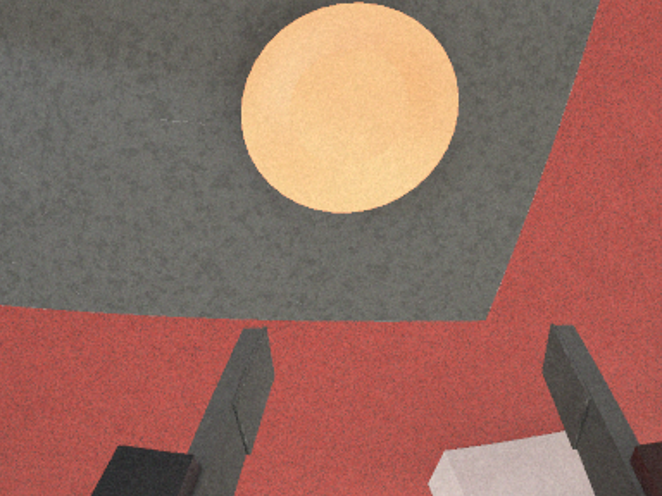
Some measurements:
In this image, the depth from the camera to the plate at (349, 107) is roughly 37.5 cm.
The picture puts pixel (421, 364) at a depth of 161.6 cm.
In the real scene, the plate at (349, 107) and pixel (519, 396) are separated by 180.6 cm, point to point.
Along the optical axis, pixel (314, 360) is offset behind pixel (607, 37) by 44.3 cm.
